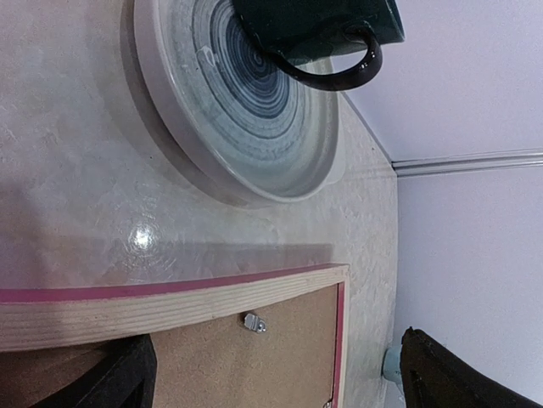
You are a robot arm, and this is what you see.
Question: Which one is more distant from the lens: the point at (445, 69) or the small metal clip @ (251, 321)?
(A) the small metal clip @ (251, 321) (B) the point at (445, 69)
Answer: (B)

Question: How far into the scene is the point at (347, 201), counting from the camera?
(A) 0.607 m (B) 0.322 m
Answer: (B)

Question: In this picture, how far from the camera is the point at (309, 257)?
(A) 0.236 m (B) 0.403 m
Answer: (A)

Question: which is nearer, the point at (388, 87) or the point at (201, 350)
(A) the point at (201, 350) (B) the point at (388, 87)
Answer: (A)

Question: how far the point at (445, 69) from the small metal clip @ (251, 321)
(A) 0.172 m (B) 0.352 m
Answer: (B)

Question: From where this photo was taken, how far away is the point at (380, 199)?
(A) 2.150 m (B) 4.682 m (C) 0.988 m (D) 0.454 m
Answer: (D)

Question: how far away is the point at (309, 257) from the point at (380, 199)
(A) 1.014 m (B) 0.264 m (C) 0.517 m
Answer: (B)

